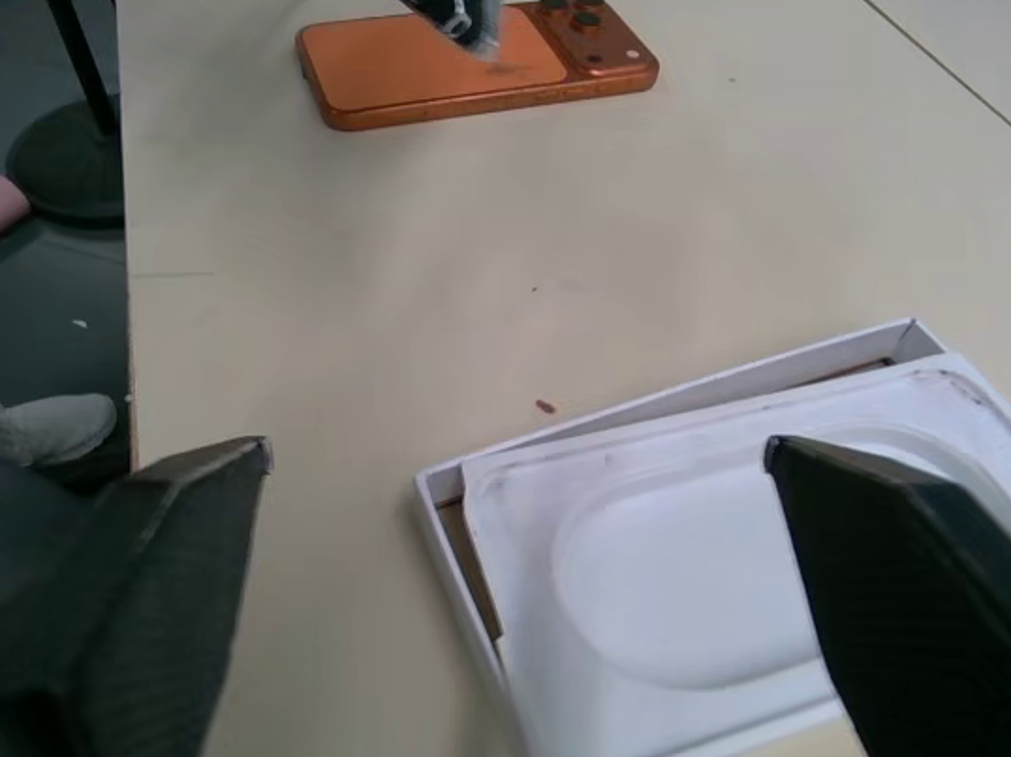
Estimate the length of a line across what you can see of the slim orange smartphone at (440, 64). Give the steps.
True size ≈ 15.7 cm
Edges: (308, 80), (639, 41)
Apparent size = sqrt((639 - 308)^2 + (80 - 41)^2) = 333 px
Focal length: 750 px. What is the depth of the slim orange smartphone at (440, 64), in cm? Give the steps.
Depth = focal length * true size / apparent size = 750 * 15.7 / 333 = 35.4 cm
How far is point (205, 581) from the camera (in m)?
0.077
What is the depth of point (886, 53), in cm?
39.5
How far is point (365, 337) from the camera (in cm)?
25.8
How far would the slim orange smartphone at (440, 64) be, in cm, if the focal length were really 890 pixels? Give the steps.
Depth = focal length * true size / apparent size = 890 * 15.7 / 333 = 42.0 cm
